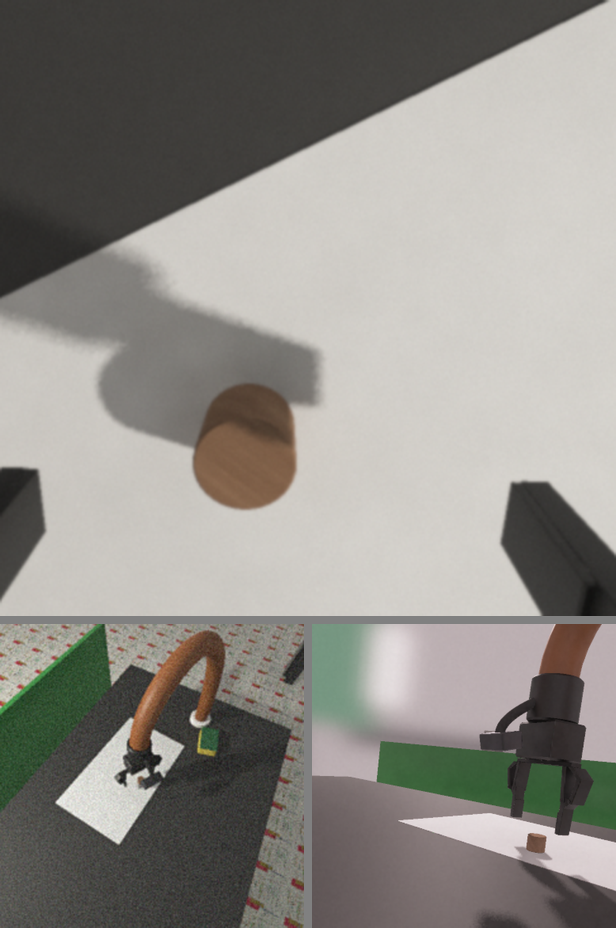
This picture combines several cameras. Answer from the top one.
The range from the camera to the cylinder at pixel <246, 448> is 12.6 centimetres.
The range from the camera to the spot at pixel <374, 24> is 12.5 centimetres.
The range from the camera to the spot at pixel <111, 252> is 13.4 centimetres.
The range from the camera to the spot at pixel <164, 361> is 14.2 centimetres.
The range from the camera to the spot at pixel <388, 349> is 14.5 centimetres.
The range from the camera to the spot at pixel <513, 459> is 15.6 centimetres.
